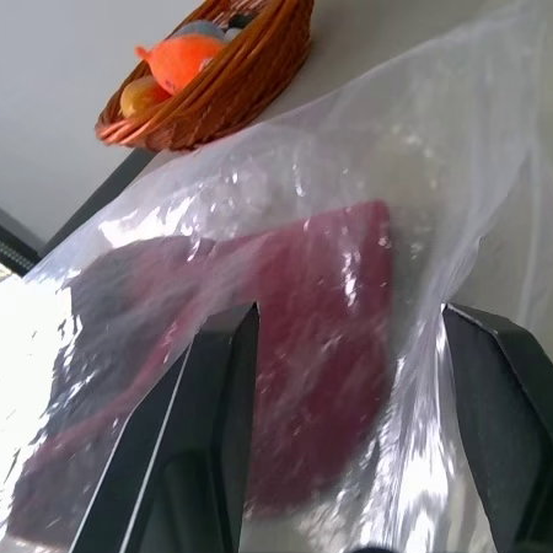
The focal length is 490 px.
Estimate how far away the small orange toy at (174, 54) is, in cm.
42.5
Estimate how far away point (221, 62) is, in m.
0.382
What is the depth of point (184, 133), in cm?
42.4
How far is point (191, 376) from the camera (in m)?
0.070
